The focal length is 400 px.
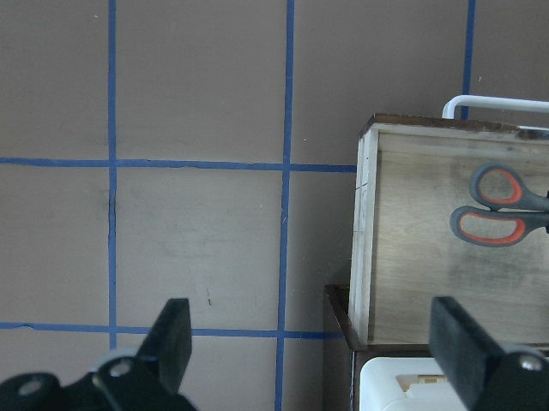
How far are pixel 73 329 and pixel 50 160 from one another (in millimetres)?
239

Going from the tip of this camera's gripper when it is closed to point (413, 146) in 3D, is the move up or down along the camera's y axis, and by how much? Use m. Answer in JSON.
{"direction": "up", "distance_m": 0.101}

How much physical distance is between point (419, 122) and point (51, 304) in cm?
53.7

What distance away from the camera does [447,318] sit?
0.127 m

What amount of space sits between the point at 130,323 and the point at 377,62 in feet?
1.629

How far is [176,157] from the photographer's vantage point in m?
0.548

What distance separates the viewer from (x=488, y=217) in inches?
17.12

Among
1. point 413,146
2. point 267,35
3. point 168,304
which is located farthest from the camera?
point 267,35

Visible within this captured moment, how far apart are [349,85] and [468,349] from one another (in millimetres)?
476

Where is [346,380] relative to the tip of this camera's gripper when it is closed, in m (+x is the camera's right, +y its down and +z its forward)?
(0.050, 0.129, 0.221)

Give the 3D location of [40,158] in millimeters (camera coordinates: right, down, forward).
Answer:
(-330, -62, 548)

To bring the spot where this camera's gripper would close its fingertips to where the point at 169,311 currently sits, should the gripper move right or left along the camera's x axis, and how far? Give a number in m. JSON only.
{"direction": "left", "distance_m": 0.048}

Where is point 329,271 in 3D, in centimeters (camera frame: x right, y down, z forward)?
(6.7, 9.3, 55.9)

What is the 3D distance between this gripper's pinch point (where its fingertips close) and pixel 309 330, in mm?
431

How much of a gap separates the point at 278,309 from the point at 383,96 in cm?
32.8

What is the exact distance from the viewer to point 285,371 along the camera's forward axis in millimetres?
570

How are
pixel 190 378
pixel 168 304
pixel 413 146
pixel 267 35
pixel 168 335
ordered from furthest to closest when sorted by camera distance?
pixel 190 378 > pixel 267 35 > pixel 413 146 > pixel 168 304 > pixel 168 335

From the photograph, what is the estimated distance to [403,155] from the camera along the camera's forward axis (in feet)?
1.468

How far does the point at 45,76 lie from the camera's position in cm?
54.0

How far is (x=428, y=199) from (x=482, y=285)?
11.0cm

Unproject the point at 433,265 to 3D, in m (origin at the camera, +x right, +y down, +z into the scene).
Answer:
(0.166, 0.066, 0.437)

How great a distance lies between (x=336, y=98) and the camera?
1.779 ft

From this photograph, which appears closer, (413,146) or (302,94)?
(413,146)

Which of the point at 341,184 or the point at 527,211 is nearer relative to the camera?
the point at 527,211

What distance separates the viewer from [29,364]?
569 millimetres

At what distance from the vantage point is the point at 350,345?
1.190ft

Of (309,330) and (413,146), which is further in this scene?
(309,330)
